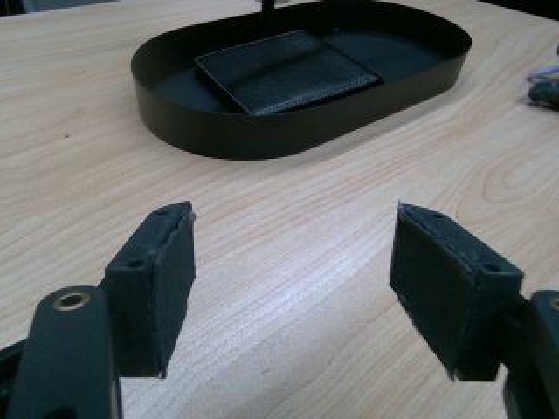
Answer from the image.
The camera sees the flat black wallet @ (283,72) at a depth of 281 mm.
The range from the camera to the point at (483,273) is 70 mm.
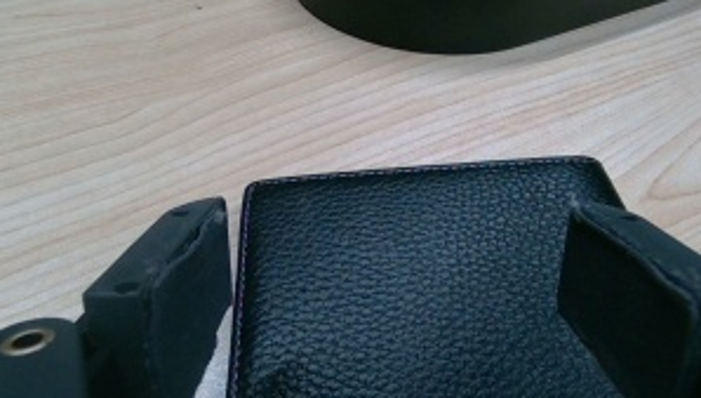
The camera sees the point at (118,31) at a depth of 234 mm.
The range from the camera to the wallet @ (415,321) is 128 mm.
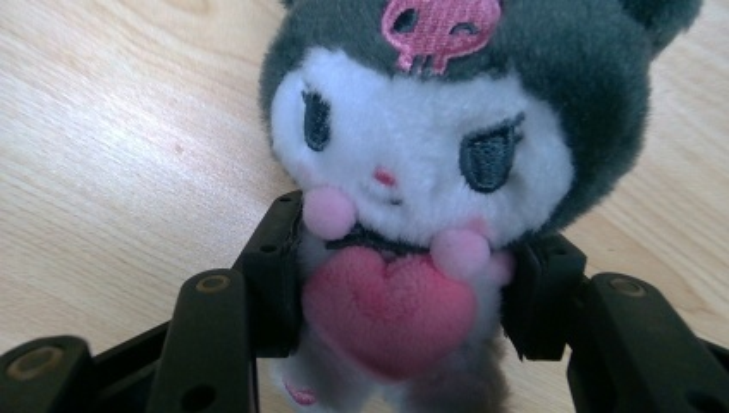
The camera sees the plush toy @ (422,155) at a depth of 58 mm.
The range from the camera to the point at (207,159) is 114 mm.
